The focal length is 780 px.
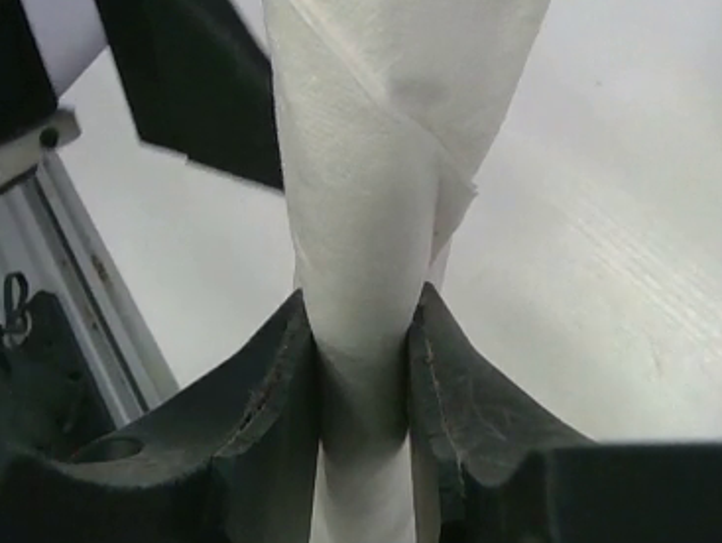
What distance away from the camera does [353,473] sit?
0.131 meters

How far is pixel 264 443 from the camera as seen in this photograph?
7.9 centimetres

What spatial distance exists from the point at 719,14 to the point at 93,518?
447mm

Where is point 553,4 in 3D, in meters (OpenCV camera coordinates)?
(0.119, -0.164, 0.462)

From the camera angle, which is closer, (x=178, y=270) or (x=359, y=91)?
(x=359, y=91)

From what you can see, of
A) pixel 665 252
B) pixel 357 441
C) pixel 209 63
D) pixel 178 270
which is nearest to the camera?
pixel 357 441

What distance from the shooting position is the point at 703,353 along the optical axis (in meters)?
0.361

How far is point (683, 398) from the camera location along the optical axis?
36.0cm

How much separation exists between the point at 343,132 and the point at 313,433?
0.043 meters

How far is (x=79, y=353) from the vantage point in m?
0.565

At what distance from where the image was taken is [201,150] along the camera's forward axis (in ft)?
0.669

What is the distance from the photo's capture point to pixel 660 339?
0.373 m

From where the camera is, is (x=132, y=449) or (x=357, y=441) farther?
(x=357, y=441)

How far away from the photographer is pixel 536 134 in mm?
441

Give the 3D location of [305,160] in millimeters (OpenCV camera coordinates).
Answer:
(-7, -14, 97)

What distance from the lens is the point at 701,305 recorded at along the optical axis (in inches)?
14.46

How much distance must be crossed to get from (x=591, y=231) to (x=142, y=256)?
12.83 inches

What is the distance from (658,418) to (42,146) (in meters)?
0.289

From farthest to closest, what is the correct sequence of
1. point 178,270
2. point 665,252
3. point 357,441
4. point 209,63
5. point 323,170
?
point 178,270, point 665,252, point 209,63, point 357,441, point 323,170

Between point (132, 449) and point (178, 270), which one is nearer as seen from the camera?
point (132, 449)

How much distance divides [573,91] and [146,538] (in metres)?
0.428

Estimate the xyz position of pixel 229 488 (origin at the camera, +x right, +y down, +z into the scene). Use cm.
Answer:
(-1.0, 1.6, 6.1)

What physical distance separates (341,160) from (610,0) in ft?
1.336
